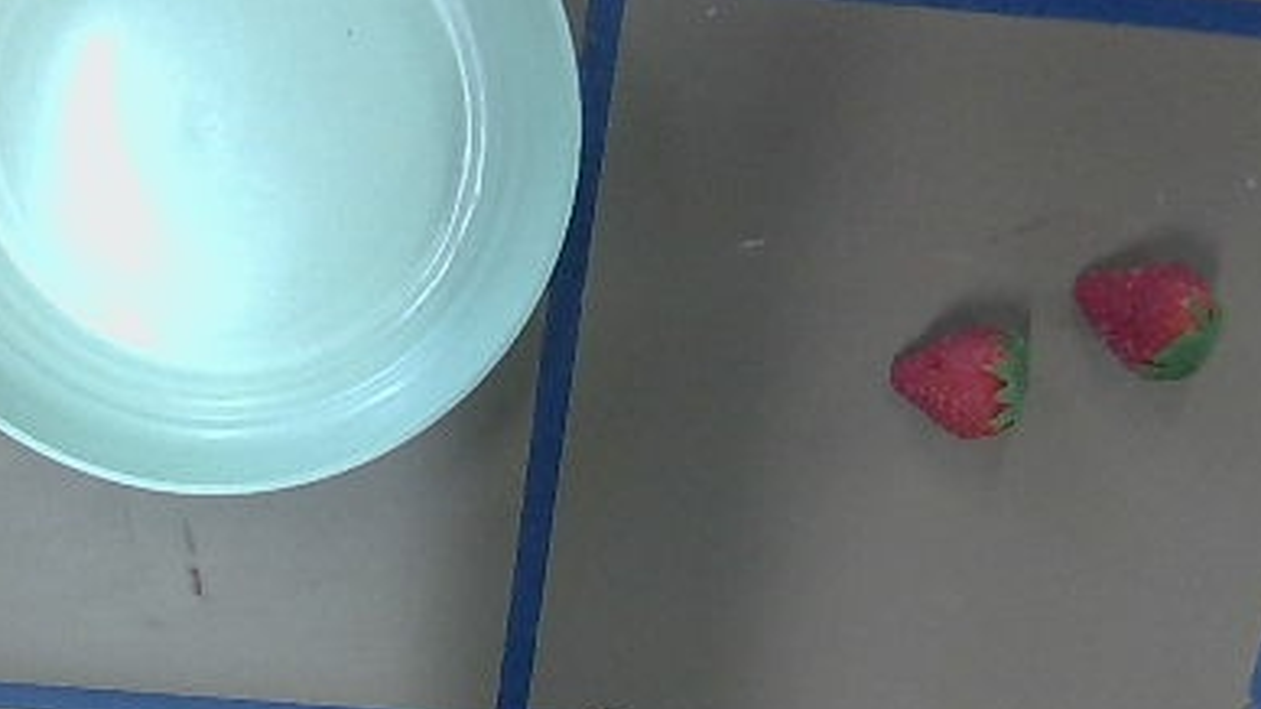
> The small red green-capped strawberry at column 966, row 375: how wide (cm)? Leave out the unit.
3.6
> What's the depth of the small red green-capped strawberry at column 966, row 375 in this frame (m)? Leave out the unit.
0.422
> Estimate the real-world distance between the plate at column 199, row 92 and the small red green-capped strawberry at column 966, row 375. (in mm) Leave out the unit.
225
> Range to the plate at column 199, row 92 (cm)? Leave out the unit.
41.3
